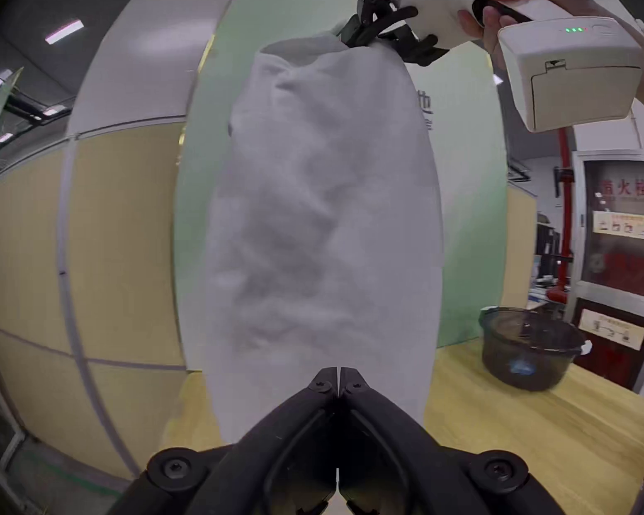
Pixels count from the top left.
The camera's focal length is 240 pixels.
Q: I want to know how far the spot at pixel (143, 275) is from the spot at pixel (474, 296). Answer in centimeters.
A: 104.5 cm
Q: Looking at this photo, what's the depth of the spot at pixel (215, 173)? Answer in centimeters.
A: 51.1 cm
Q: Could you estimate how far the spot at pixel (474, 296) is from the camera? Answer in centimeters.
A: 74.1 cm
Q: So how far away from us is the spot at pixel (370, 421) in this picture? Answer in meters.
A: 0.067 m
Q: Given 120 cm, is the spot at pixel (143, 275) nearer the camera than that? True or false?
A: true
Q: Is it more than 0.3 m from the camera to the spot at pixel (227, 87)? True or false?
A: true
